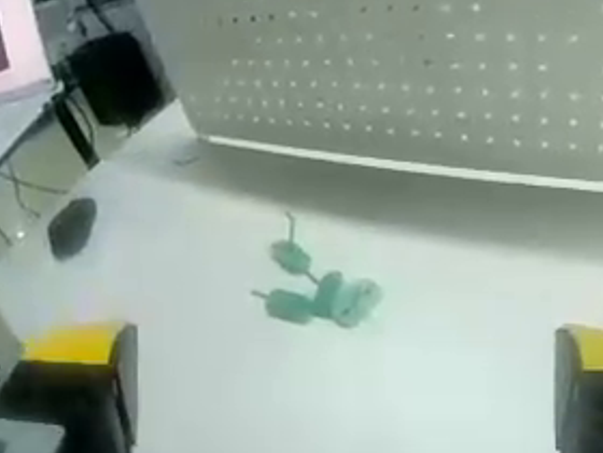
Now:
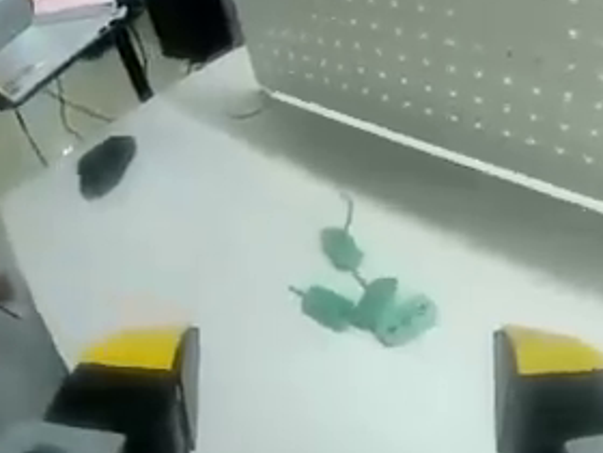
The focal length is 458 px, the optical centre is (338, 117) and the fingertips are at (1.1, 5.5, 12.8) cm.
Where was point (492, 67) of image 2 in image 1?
[415, 79]
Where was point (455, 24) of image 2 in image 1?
[376, 46]
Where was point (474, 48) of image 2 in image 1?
[396, 64]
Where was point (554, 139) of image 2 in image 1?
[481, 130]
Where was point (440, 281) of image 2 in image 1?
[381, 266]
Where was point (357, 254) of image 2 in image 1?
[306, 258]
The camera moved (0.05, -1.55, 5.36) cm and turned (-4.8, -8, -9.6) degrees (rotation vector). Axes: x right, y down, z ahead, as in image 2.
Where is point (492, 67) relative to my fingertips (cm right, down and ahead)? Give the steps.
Match in image 1: (415, 79)
Lens distortion: too large to triangulate
Depth ≈ 34.6 cm
Right of the camera ≈ 12.2 cm
Down from the camera ≈ -3.9 cm
From the fingertips = (right, down, depth) − fingertips = (12.2, -3.9, 34.6) − (1.1, 5.5, 12.8) = (11.1, -9.4, 21.8) cm
Between the fingers? no
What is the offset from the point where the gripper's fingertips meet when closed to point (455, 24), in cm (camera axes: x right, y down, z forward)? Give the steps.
Match in image 1: (376, 46)
Lens distortion: too large to triangulate
Depth ≈ 34.9 cm
Right of the camera ≈ 9.3 cm
Down from the camera ≈ -7.4 cm
From the fingertips = (right, down, depth) − fingertips = (9.3, -7.4, 34.9) − (1.1, 5.5, 12.8) = (8.2, -12.9, 22.1) cm
Between the fingers? no
